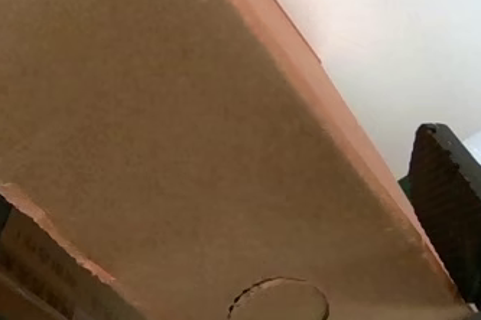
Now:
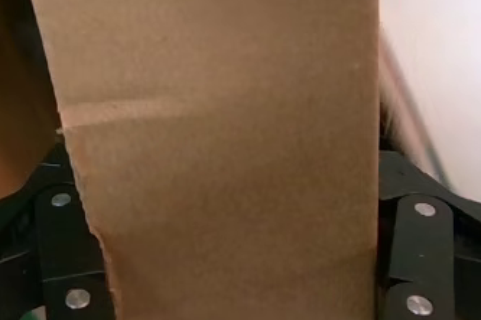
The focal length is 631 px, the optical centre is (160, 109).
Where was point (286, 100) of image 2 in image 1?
moved
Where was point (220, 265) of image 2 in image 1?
moved
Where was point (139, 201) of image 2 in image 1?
moved
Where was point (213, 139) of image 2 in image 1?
moved
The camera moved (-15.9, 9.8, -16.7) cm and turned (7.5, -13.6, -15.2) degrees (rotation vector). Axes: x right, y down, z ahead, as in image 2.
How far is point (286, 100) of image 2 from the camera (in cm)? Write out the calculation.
Match in image 1: it moved, so can't triangulate
Depth ≈ 10.2 cm
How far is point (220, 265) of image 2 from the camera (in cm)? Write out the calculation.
Match in image 1: it moved, so can't triangulate
Depth ≈ 11.7 cm
